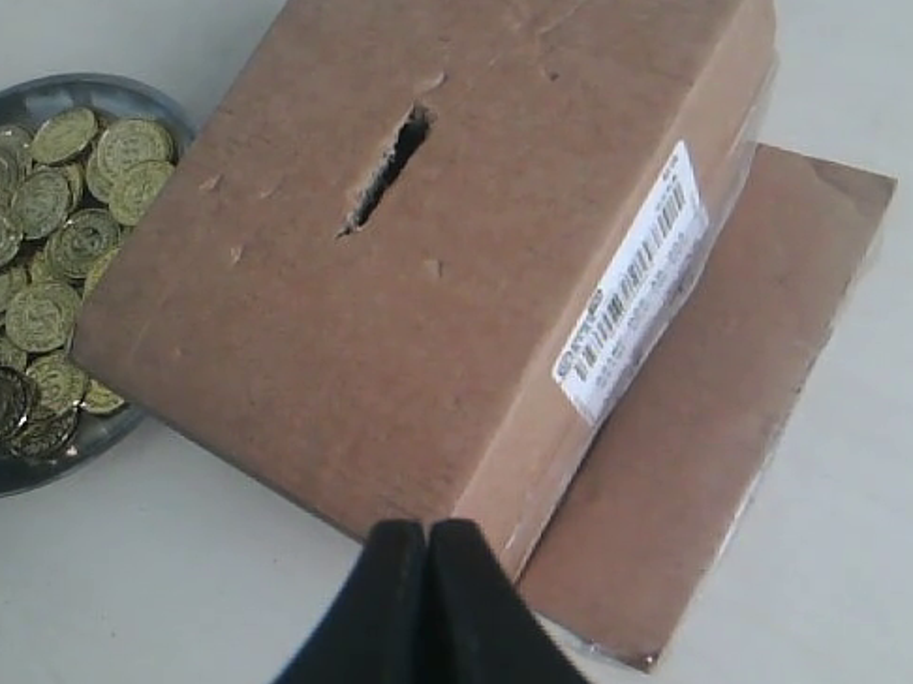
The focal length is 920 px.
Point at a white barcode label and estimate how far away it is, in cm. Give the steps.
Pixel: (639, 279)
Edges: (572, 401), (694, 183)
Span in the image = √((694 − 572)² + (401 − 183)²) = 250 px
Physical span ≈ 7.5 cm
Depth = focal length × physical span ÷ span in the image = 920 × 7.5 ÷ 250 = 27.6 cm
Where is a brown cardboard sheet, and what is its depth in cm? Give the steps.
Pixel: (656, 498)
Edges: (580, 637), (837, 165)
Span in the image = √((837 − 580)² + (637 − 165)²) = 537 px
Physical span ≈ 19.5 cm
Depth = focal length × physical span ÷ span in the image = 920 × 19.5 ÷ 537 = 33.4 cm
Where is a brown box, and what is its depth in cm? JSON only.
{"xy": [355, 326], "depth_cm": 25.3}
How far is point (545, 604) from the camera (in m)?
0.313
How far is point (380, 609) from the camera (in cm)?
9.2
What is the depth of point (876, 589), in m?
0.294
